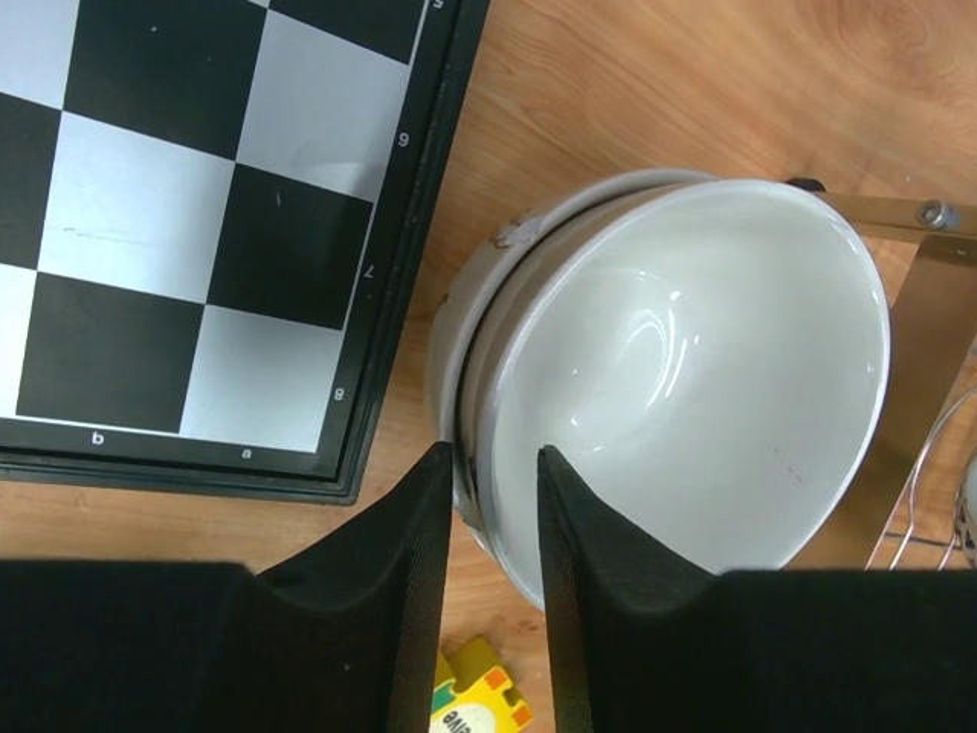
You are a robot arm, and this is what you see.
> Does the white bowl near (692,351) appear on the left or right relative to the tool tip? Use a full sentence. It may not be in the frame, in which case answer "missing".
The lateral correction needed for the white bowl near (692,351) is to the right.
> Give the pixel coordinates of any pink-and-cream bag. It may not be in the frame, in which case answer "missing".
missing
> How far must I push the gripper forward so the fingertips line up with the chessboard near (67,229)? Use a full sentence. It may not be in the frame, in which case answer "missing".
Along where the gripper points, the separation between its tips and the chessboard near (67,229) is 0.035 m.
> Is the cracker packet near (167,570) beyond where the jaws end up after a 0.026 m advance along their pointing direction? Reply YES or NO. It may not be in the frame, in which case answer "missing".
missing
